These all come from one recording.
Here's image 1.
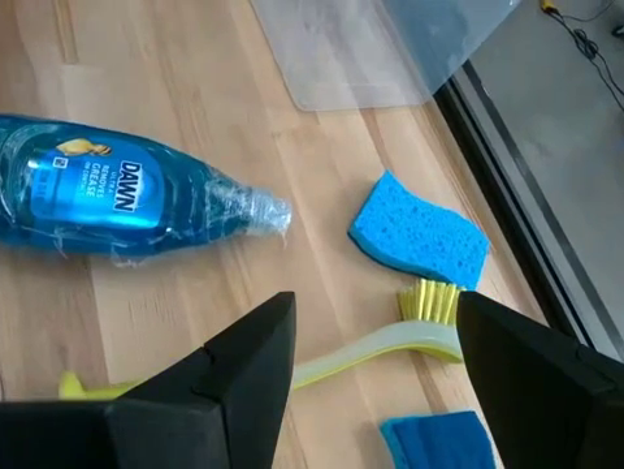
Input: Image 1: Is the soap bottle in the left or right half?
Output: left
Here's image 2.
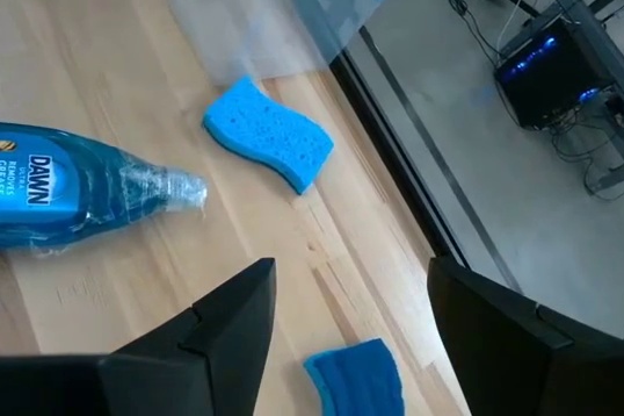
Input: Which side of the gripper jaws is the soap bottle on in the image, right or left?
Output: left
